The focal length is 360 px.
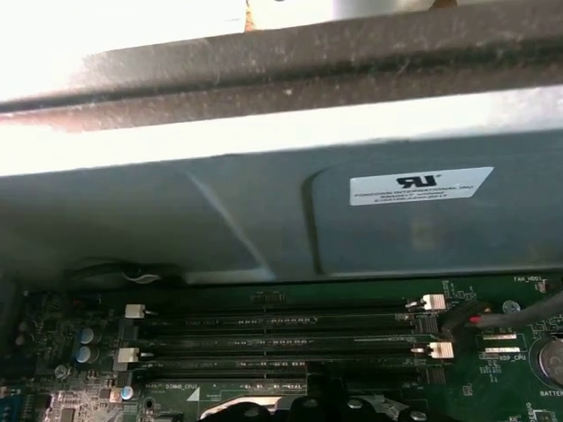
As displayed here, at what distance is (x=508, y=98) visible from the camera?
0.04 meters

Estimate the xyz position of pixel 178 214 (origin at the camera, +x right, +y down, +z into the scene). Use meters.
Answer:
(-0.031, 0.001, 0.105)

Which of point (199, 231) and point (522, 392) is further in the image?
point (522, 392)

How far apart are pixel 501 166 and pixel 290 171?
0.145 ft

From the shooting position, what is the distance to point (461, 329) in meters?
0.15

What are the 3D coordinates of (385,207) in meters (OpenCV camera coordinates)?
(0.028, -0.001, 0.095)

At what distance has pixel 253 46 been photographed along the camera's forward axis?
4.7cm

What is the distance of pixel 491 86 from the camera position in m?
0.04

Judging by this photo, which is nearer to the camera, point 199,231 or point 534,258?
point 199,231

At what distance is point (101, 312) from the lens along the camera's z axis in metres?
0.19

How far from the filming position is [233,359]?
0.17 m

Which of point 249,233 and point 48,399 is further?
point 48,399

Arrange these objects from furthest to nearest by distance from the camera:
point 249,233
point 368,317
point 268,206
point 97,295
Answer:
1. point 97,295
2. point 368,317
3. point 249,233
4. point 268,206

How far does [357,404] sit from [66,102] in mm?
101

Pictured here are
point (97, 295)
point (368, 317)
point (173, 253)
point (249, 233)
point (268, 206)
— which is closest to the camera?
point (268, 206)

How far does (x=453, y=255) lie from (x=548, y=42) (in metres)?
0.12

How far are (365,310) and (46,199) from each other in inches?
5.57

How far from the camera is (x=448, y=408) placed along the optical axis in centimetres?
15.6

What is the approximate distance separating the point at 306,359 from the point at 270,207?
4.16 inches

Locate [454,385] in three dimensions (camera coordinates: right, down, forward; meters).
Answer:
(0.079, 0.080, 0.159)

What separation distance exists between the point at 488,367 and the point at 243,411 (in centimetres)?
12.3

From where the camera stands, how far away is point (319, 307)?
7.03 inches

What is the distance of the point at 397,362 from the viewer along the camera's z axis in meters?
0.16
